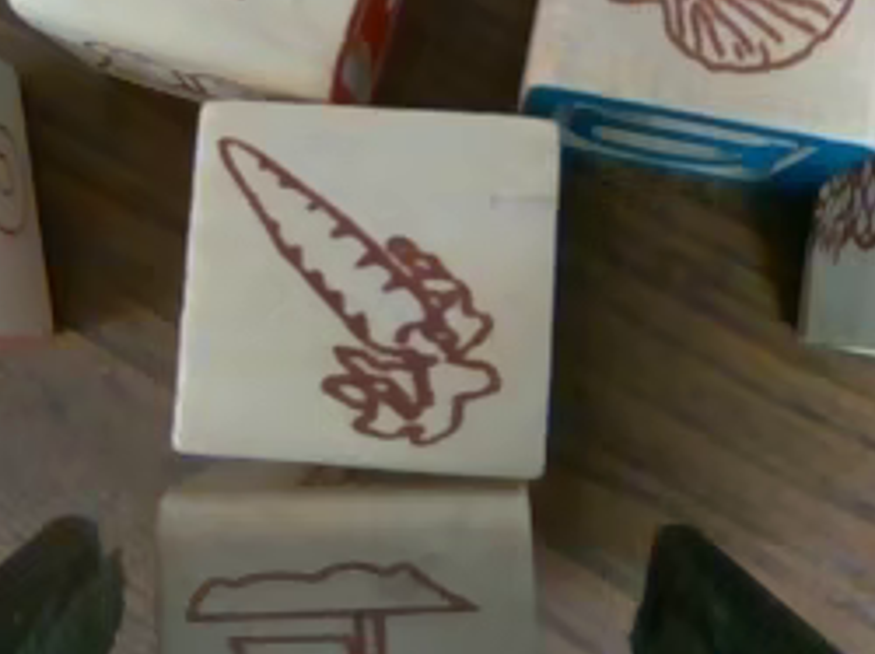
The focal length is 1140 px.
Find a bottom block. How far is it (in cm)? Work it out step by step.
Pixel: (351, 634)
Opposite edges: (162, 633), (537, 633)
Size in pixels = 537 - 162 = 375 px
Actual size ~ 2.9 cm
Depth = focal length * actual size / size in pixels = 1140 * 2.9 / 375 = 8.8 cm
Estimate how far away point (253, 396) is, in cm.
9.2
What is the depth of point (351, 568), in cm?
8.7
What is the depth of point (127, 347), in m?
0.125
